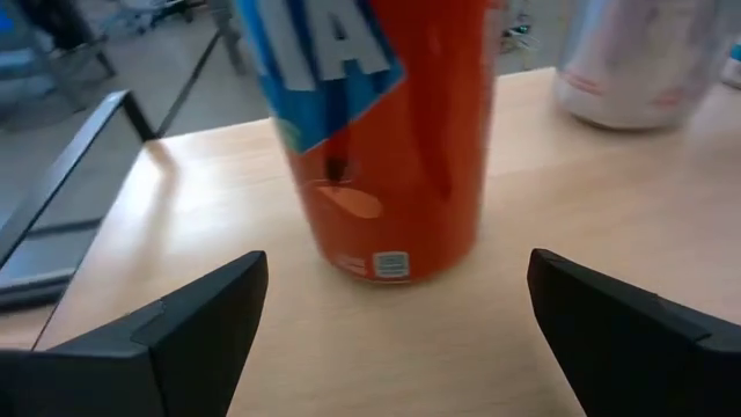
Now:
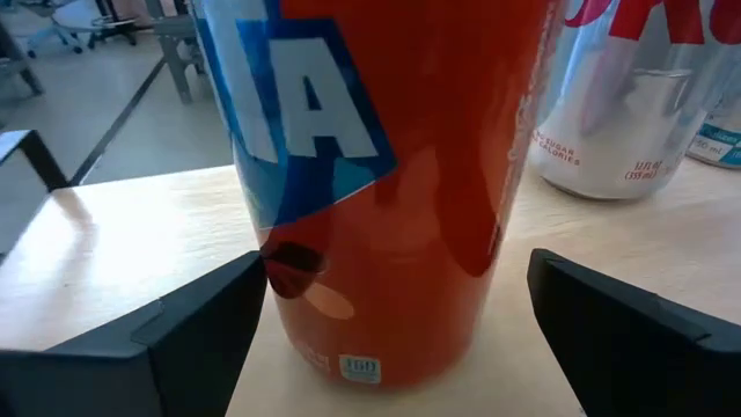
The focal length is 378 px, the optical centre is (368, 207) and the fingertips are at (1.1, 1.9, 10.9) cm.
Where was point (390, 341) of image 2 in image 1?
[413, 237]
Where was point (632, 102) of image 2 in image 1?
[655, 30]
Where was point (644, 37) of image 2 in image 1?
out of view
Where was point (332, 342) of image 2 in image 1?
[364, 244]
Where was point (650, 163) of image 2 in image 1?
[674, 90]
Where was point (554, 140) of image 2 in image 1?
[579, 76]
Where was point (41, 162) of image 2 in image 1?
[136, 118]
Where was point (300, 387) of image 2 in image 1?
[334, 287]
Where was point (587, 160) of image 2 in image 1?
[610, 91]
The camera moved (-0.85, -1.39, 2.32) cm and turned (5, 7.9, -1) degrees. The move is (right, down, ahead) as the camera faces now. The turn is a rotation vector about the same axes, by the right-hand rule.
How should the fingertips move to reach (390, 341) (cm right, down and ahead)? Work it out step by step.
Match in image 1: (413, 237)
Lens distortion: small
With the camera's turn undone = (413, 237) rotated by (-5, -7.9, 1) degrees = (360, 271)
Disparity in y = 271 - 341 = -70 px
Pixels from centre = 271 - 207 = 64 px
Depth = (focal length * move down - pixels from centre * move ahead) / disparity = (378 * (-1.39) - 64 * 2.32) / (-70) = (-525.42 - 148.48) / (-70) = -673.9 / (-70) = 9.6 cm
Right of the camera = (x - centre x) * depth / focal length = (390 - 368) * 9.6 / 378 = 0.6 cm
Down from the camera = (y - centre y) * depth / focal length = (341 - 207) * 9.6 / 378 = 3.4 cm
From the fingertips = (right, down, depth) - fingertips = (0.6, 3.4, 9.6) - (1.1, 1.9, 10.9) = (-0.5, 1.5, -1.3) cm
Between the fingers? yes
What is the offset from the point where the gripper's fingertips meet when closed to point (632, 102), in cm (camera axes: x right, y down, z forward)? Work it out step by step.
Match in image 1: (655, 30)
Lens distortion: small
With the camera's turn undone = (655, 30) rotated by (-5, -7.9, 1) degrees = (575, 86)
Disparity in x = 575 - 632 = -57 px
Pixels from centre = 575 - 368 = 207 px
Depth = (focal length * move right - pixels from centre * move ahead) / disparity = (378 * (-0.85) - 207 * 2.32) / (-57) = (-321.3 - 480.24) / (-57) = -801.54 / (-57) = 14.1 cm
Right of the camera ~ 10.0 cm
Down from the camera ~ -4.0 cm
From the fingertips = (right, down, depth) - fingertips = (10.0, -4.0, 14.1) - (1.1, 1.9, 10.9) = (8.9, -5.9, 3.2) cm
Between the fingers? no
